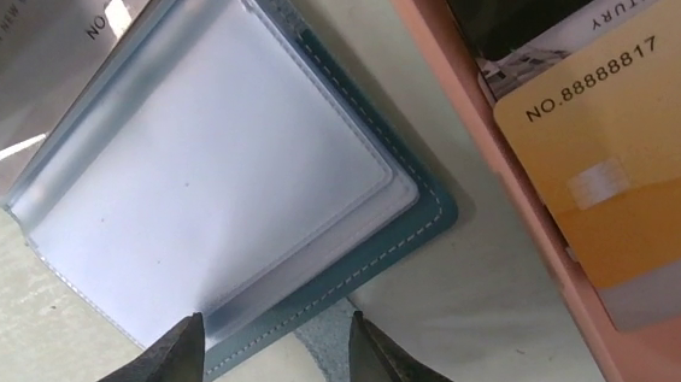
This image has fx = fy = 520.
* **the gold card at x=657, y=159 depth (from camera) (cm):** 10.7
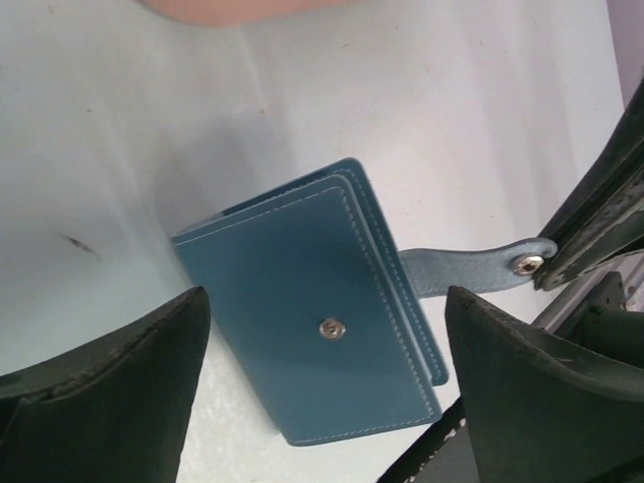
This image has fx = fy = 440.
* **the folded blue card holder at x=310, y=306 depth (from camera) (cm):** 15.9
